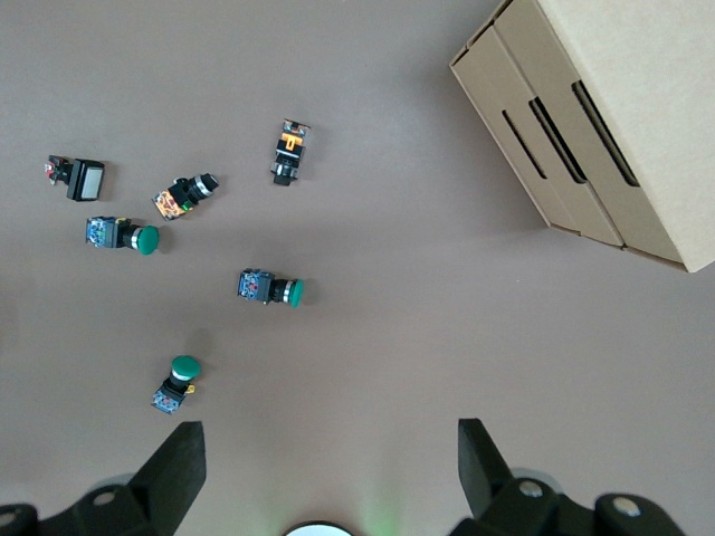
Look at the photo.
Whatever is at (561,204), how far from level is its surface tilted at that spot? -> approx. 89°
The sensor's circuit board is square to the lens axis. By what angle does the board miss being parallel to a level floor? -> approx. 13°
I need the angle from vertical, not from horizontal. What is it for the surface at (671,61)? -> approx. 89°
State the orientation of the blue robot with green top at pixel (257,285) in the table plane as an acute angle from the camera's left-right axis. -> approx. 10°
